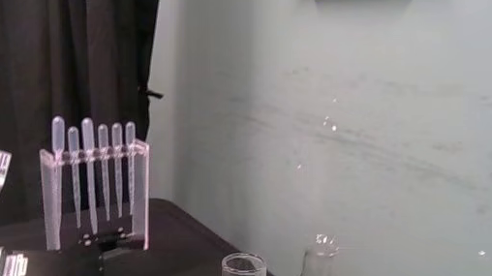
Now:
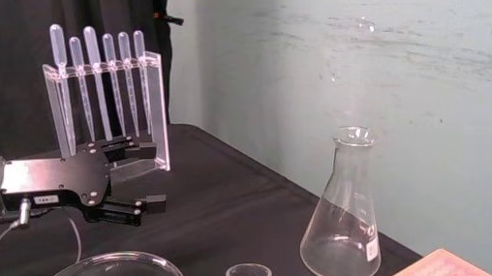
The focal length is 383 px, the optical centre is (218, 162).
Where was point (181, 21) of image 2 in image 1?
[161, 96]
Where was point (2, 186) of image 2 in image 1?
out of view
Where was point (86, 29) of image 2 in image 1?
[85, 121]
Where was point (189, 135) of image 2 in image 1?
[166, 211]
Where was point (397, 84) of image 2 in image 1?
[355, 179]
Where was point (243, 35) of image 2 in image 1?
[218, 115]
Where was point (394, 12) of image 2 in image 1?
[353, 117]
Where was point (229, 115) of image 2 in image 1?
[199, 186]
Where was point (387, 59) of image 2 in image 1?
[347, 156]
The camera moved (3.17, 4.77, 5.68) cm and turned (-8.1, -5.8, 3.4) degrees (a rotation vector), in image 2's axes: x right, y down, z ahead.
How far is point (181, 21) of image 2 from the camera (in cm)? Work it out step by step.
In image 1: (161, 96)
Lens distortion: small
With the camera's turn undone = (161, 96) rotated by (8.1, 5.8, -3.4) degrees = (193, 42)
Shift in y = 42 - 21 = 21 px
Pixels from centre = 42 - 162 = -120 px
Depth = (focal length · move down - pixels from centre · move ahead) / shift = (383 · 4.77 - (-120) · 5.68) / 21 = (1826.91 - (-681.6)) / 21 = 2508.51 / 21 = 119.5 cm
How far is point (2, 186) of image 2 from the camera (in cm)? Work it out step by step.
In image 1: out of view, so can't triangulate
Depth by eye ≈ 34.8 cm
